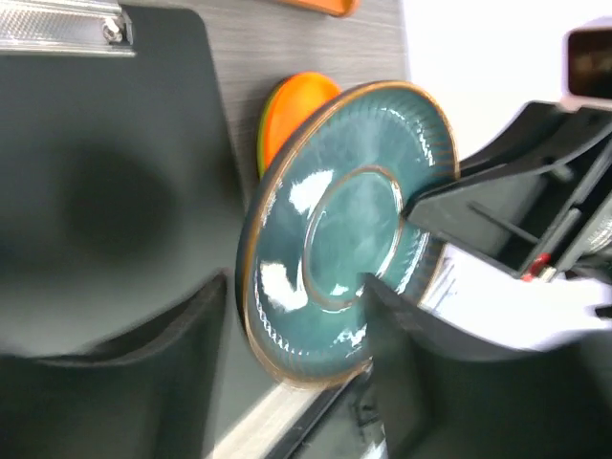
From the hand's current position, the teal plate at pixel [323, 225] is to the right.
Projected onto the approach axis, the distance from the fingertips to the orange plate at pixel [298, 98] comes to 0.210 m.
